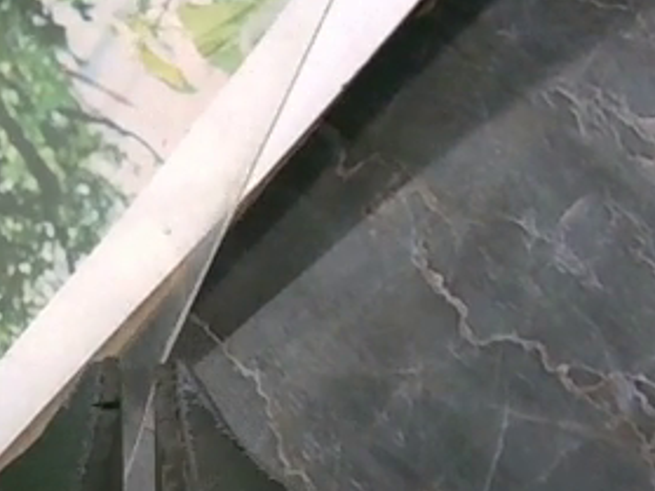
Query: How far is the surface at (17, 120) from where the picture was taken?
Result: 17.6 cm
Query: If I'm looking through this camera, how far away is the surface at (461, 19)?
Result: 16.4 cm
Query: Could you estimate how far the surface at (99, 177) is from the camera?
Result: 16.9 cm
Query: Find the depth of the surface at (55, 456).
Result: 9.9 cm
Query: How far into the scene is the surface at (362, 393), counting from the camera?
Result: 17.1 cm
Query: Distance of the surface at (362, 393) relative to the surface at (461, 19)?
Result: 6.2 cm
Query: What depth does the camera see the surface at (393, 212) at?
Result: 16.8 cm
